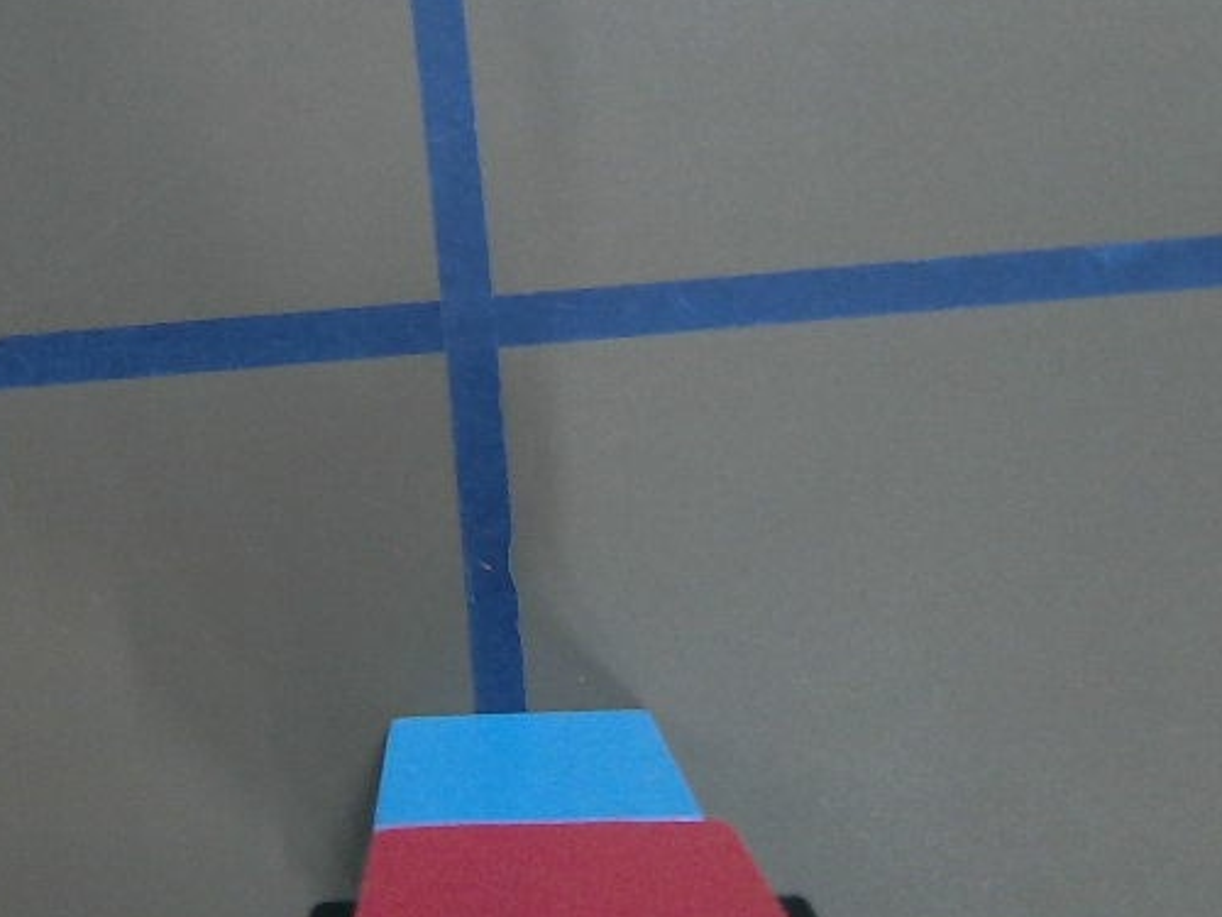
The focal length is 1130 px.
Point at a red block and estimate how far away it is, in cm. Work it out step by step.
Position in the image: (541, 874)
Edge pixels: (367, 871), (758, 871)
Size in the image = 758 - 367 = 391 px
Actual size: about 5.1 cm
Distance = focal length * actual size / size in the image = 1130 * 5.1 / 391 = 14.7 cm
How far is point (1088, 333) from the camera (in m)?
0.221
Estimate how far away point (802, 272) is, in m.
0.220
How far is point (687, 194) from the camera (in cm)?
22.0
